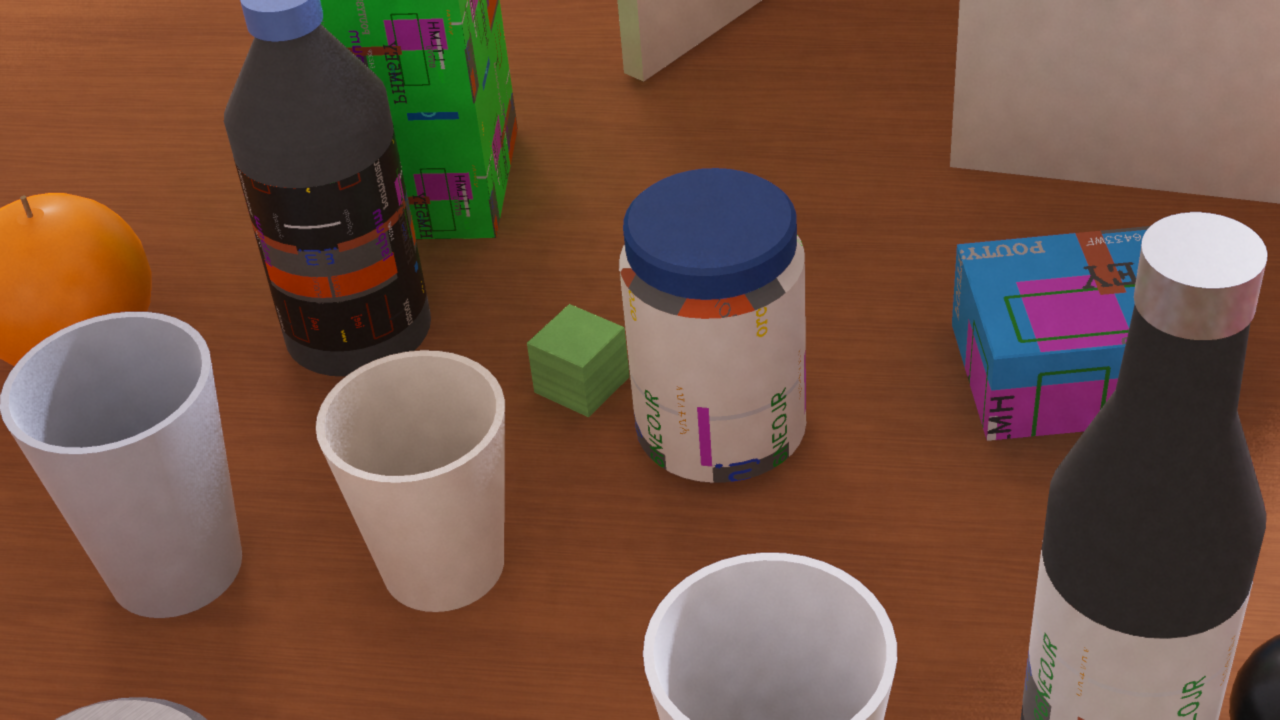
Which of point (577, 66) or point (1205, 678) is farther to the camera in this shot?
point (577, 66)

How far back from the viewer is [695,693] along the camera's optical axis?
1.843ft

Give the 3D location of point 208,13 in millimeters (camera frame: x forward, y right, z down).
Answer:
(1013, -250, -201)

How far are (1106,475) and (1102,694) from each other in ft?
0.26

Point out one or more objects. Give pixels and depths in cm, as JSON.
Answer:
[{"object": "jar", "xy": [715, 324], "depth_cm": 64.2}, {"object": "cup", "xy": [145, 481], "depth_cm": 61.5}]

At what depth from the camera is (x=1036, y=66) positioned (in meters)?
0.80

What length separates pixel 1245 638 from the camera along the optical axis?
0.63m

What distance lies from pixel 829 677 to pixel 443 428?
190 millimetres

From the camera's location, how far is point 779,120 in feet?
2.93

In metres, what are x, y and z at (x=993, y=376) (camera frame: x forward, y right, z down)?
(0.688, 0.139, 0.007)

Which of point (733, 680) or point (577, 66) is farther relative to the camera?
point (577, 66)

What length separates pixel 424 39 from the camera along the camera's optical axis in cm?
76.3

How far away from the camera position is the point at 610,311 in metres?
0.79

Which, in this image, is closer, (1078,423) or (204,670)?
(204,670)

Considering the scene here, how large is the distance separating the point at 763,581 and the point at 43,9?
678mm

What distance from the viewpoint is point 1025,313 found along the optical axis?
0.70 meters

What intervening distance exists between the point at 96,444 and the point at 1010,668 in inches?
13.97

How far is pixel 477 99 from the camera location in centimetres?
79.0
